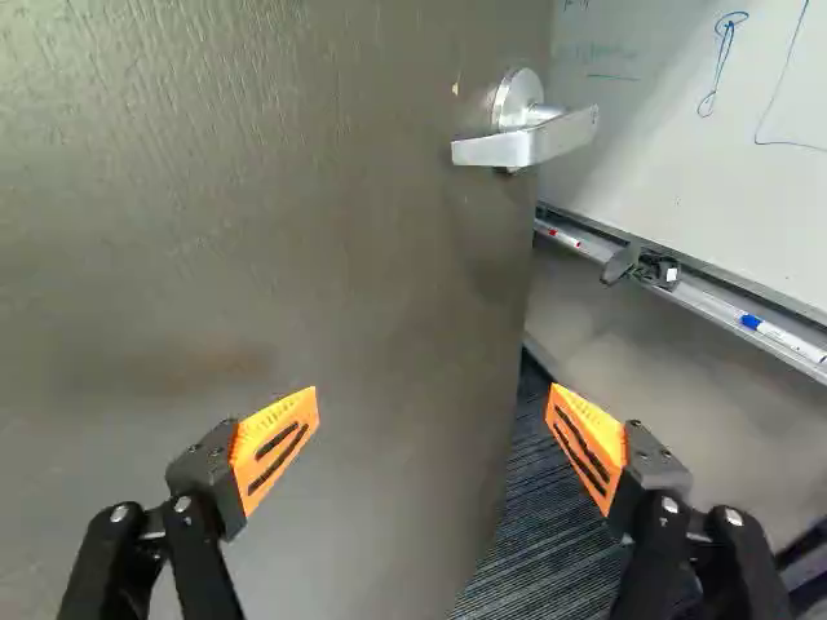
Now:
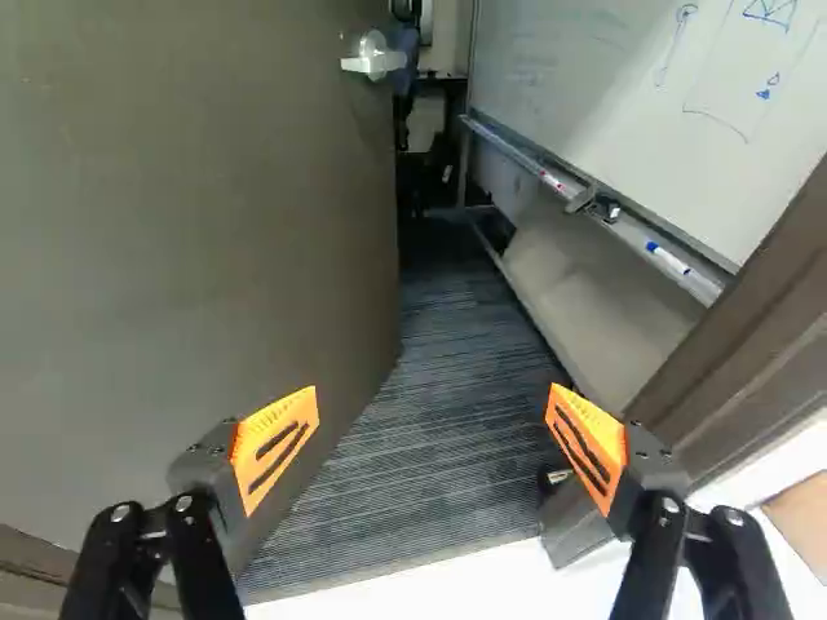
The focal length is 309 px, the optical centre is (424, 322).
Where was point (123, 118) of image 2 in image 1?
out of view
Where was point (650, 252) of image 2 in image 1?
[749, 328]
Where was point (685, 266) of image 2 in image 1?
[818, 351]
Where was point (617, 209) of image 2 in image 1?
[673, 270]
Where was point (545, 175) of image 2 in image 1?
[557, 233]
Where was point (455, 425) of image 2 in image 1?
[509, 572]
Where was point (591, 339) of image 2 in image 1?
[653, 417]
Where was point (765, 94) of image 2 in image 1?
out of view
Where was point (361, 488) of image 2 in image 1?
out of view
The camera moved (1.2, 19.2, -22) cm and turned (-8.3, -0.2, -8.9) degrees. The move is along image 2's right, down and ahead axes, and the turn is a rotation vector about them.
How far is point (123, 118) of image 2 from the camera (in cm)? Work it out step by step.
Match in image 1: out of view, so can't triangulate
Depth by eye ≈ 28.6 cm
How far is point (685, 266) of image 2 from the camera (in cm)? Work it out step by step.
Match in image 1: (818, 351)
Lens distortion: too large to triangulate
Depth by eye ≈ 66.5 cm
